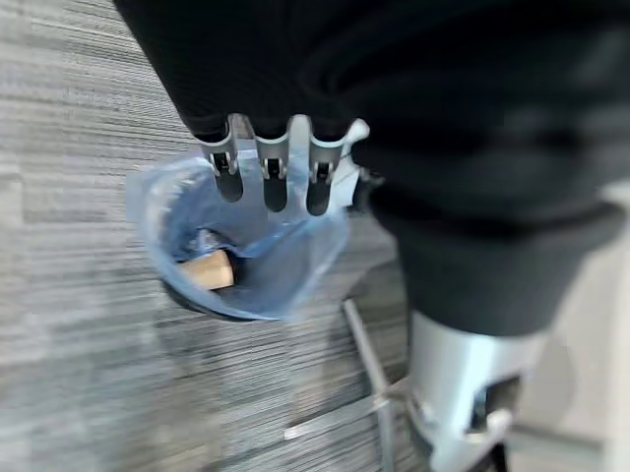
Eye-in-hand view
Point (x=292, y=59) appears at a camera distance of 6.8 cm.
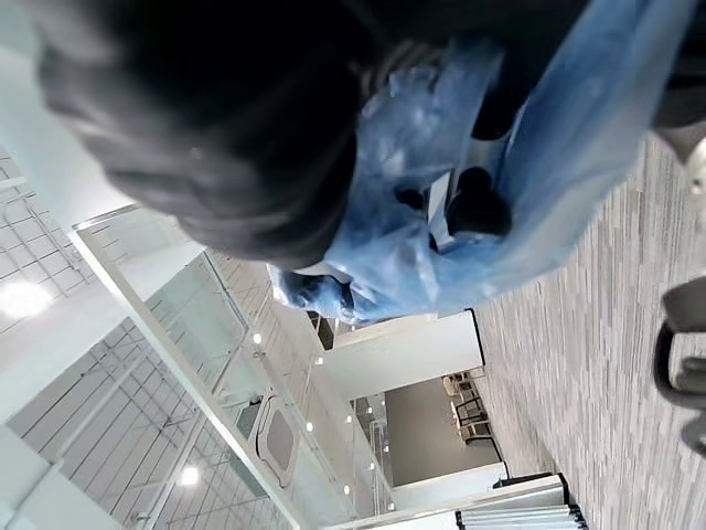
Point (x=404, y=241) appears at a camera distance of 8.2 cm.
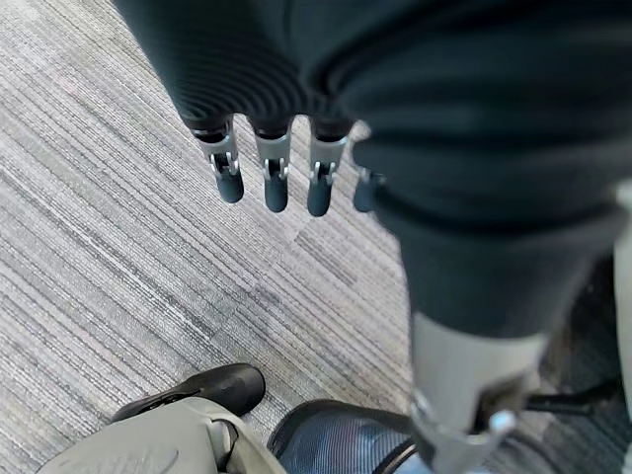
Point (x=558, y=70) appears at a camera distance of 4.3 cm.
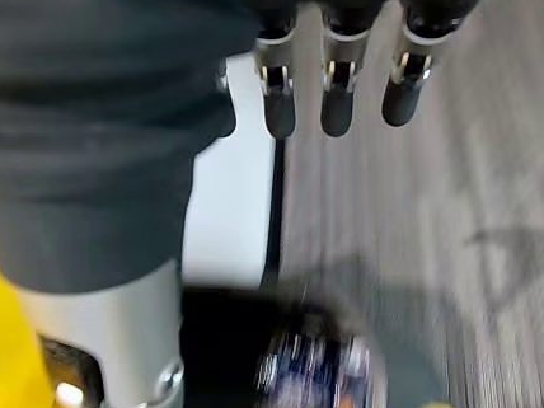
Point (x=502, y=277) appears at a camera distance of 56.7 cm.
